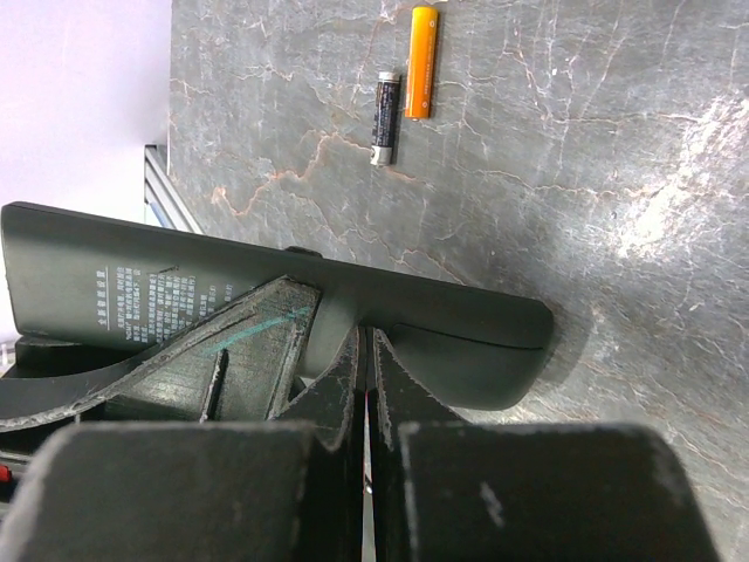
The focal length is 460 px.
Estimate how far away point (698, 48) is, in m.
0.123
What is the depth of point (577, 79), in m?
0.148
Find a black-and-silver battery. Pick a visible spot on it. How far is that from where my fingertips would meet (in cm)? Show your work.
Where the fingertips would meet: pixel (365, 337), depth ≈ 14.9 cm
Black-and-silver battery: pixel (389, 81), depth ≈ 20.5 cm
Ahead = object depth - fingertip depth = 20.5 - 14.9 = 5.6 cm
Right of the fingertips ≈ 1.0 cm
Down from the fingertips ≈ -10.8 cm
Distance = √(ahead² + right² + down²) = √(5.6² + 1.0² + (-10.8)²) = 12.2 cm
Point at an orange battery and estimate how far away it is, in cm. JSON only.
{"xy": [425, 16], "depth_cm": 18.2}
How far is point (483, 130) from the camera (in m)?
0.180
